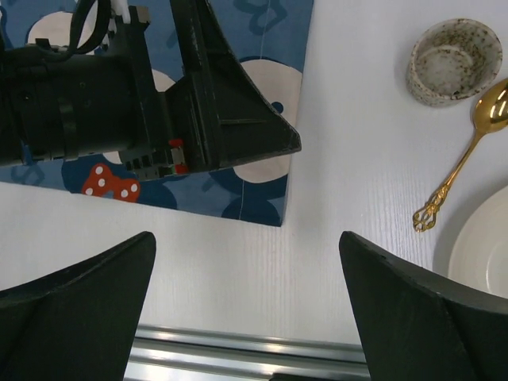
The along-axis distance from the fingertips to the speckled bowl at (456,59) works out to 21.4 cm.
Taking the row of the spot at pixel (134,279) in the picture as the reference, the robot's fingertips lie above it.
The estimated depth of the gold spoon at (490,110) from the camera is 29.0 cm.
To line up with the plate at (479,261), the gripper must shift right.
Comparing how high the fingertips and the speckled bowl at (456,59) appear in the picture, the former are lower.
